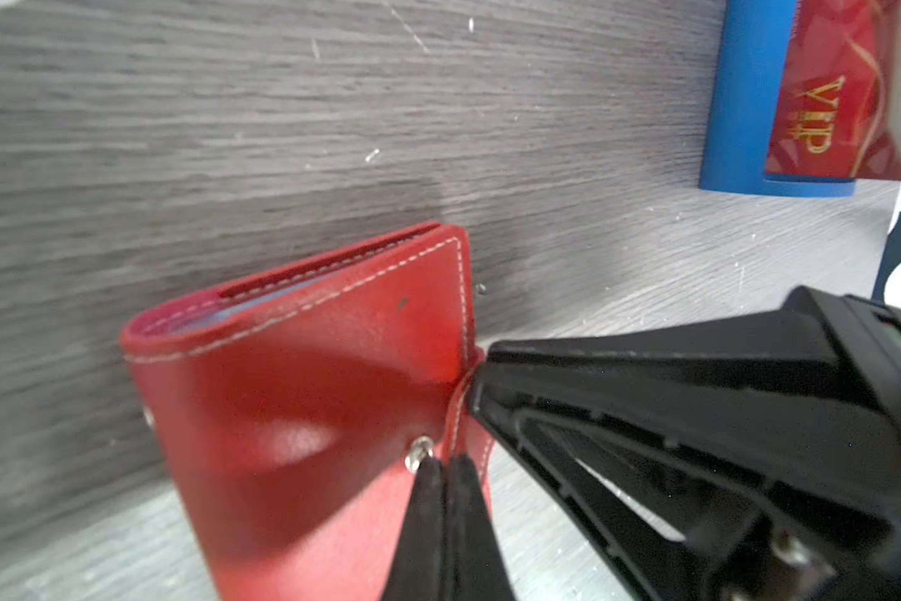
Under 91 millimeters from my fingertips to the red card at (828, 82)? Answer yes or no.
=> No.
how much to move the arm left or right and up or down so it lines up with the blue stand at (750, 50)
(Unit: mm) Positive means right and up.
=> [132, 79]
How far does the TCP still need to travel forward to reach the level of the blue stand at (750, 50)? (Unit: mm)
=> 127
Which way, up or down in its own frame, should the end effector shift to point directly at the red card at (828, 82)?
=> up
